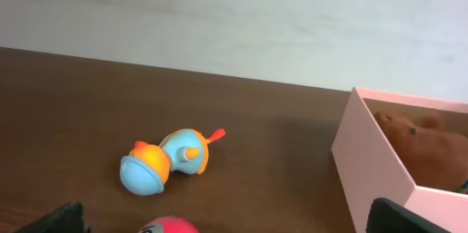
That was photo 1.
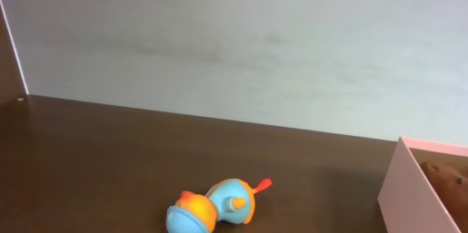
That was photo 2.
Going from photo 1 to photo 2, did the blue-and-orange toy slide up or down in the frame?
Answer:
down
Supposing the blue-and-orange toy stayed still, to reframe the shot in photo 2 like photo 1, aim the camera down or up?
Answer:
down
